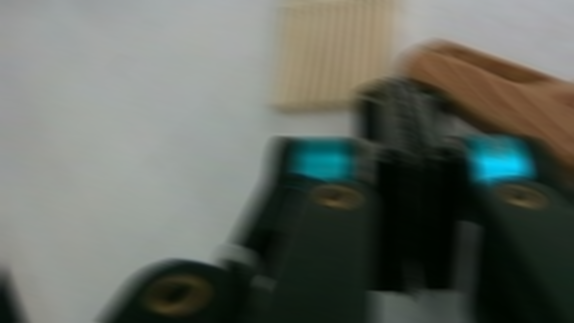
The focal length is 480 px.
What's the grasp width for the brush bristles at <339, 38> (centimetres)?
2.9
